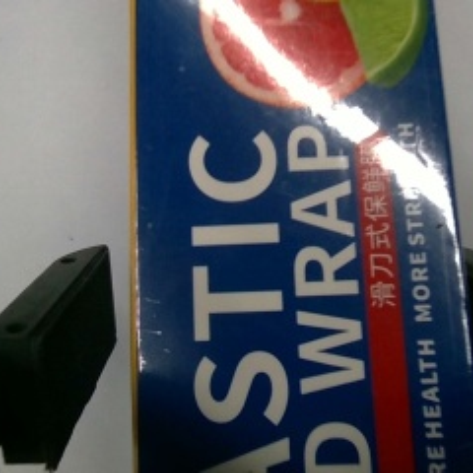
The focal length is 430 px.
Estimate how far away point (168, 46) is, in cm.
6.3
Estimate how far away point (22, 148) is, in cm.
13.1
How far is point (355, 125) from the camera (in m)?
0.07
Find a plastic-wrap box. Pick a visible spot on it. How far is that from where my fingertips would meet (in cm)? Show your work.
Where the fingertips would meet: pixel (263, 261), depth ≈ 11.2 cm
Plastic-wrap box: pixel (304, 371), depth ≈ 5.9 cm
Forward = object depth − fingertip depth = 5.9 − 11.2 = -5.3 cm
Right of the fingertips ≈ 0.2 cm
Down from the fingertips ≈ 1.2 cm
Total distance = √(forward² + right² + down²) = √((-5.3)² + 0.2² + 1.2²) = 5.4 cm
